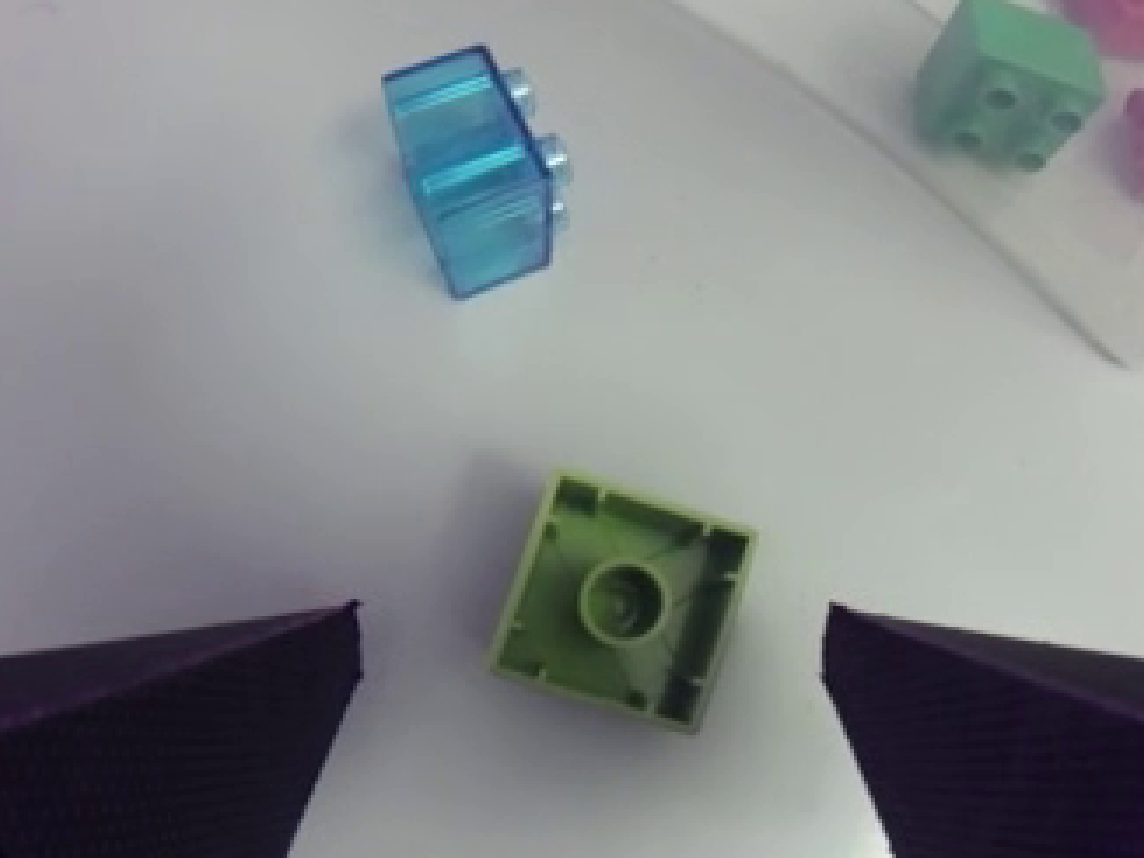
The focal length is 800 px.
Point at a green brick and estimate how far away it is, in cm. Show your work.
Pixel: (638, 565)
Edges: (520, 569), (724, 632)
Apparent size = sqrt((724 - 520)^2 + (632 - 569)^2) = 214 px
True size: about 3.1 cm
Depth = focal length * true size / apparent size = 800 * 3.1 / 214 = 11.6 cm
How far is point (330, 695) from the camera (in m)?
0.10
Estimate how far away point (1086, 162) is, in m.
0.16
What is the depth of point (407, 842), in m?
0.12
